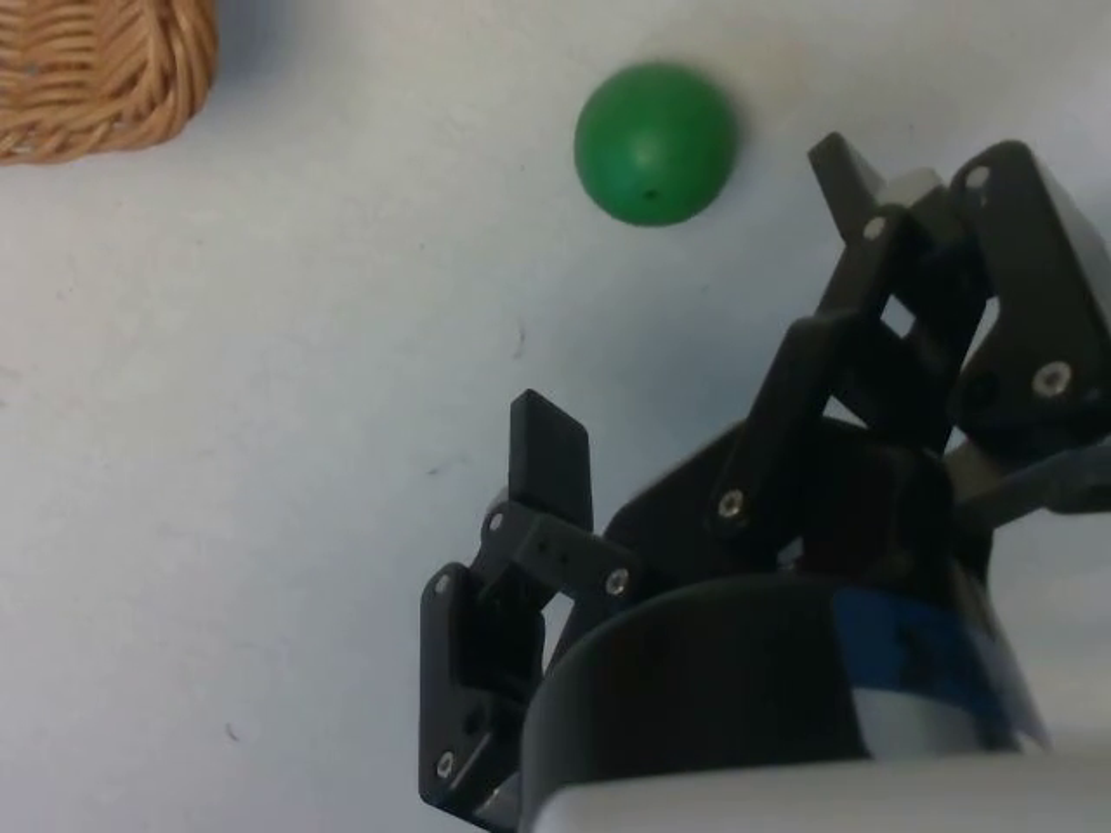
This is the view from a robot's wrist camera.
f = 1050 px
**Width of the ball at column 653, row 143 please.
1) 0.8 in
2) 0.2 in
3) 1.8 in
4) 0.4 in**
3

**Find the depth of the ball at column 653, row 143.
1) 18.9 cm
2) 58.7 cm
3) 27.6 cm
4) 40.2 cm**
3

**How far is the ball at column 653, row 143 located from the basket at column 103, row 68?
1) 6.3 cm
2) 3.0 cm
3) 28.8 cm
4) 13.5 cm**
4

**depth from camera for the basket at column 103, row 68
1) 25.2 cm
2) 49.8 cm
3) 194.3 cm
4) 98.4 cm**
1

